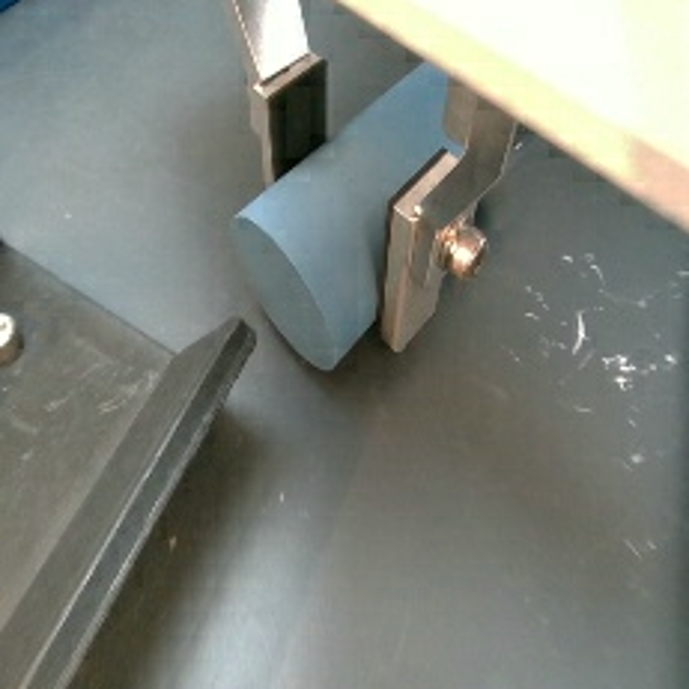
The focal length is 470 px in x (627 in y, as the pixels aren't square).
**Could you tell me how far apart the point at (73, 150) and the point at (398, 514) really are, in mm? Just the number.**
162

**Roughly how far is the point at (532, 624) from the point at (186, 332) in the actual scene, in mm? Just the number.**
116

**Work out how far the point at (532, 553) is from the camera's viewpoint. Measure in mm. Just the number.**
124

**what depth is the point at (186, 332) at
Measure in mm. Just the number.**
146

